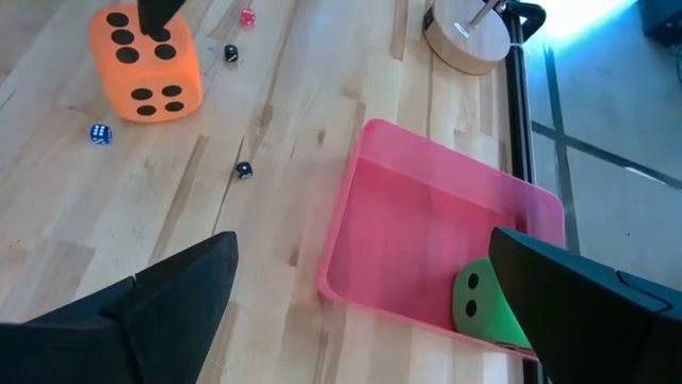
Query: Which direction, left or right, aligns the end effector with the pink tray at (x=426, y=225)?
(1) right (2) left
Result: (1)
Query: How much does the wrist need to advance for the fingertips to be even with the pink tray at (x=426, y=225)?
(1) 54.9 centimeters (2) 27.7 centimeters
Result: (2)
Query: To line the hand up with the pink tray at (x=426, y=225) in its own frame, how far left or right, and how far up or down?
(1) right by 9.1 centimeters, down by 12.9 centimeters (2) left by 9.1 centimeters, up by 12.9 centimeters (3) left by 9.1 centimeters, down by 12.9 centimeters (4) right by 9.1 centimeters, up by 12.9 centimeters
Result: (1)
